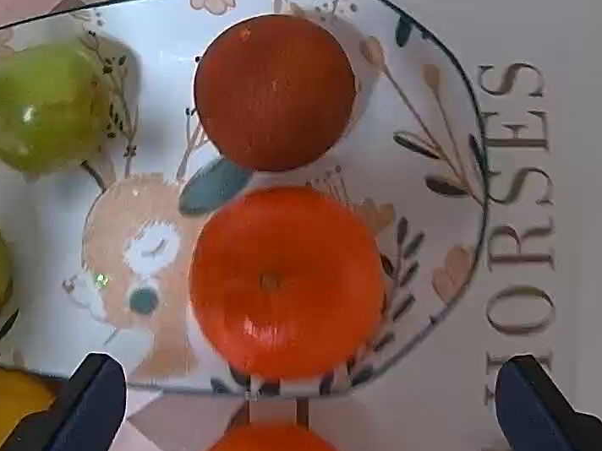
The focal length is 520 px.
Operator: A case fits the brownish fruit at (271, 81) snugly. Would there be room to spare if the oval patterned plate at (102, 234) were put in it instead?
Robot: no
Operator: If the brownish fruit at (271, 81) were used as a stand-in for the size of the oval patterned plate at (102, 234), would that overestimate or underestimate the size of the oval patterned plate at (102, 234)?
Robot: underestimate
Operator: If the oval patterned plate at (102, 234) were shoved to the right across the picture, would it head toward the edge or the middle?
Robot: the middle
Operator: In a top-to-bottom list of what's in the photo, would the brownish fruit at (271, 81) be placed after the orange at (286, 268)?
Robot: no
